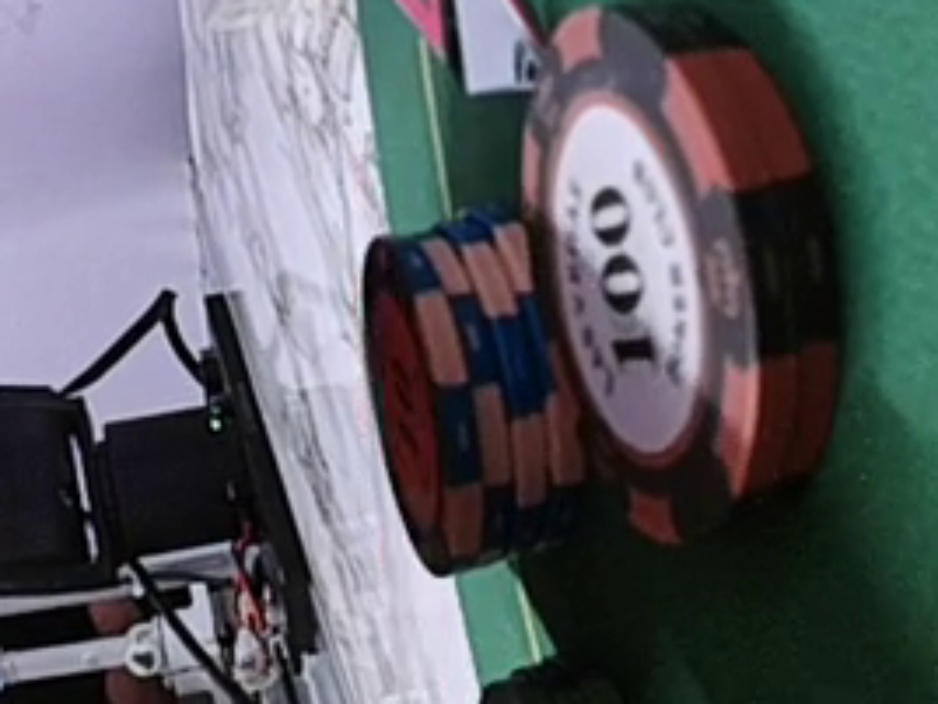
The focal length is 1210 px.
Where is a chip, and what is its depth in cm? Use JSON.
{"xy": [677, 215], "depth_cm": 7.6}
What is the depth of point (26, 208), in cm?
67.8
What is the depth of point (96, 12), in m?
0.634
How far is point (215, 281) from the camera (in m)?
0.608
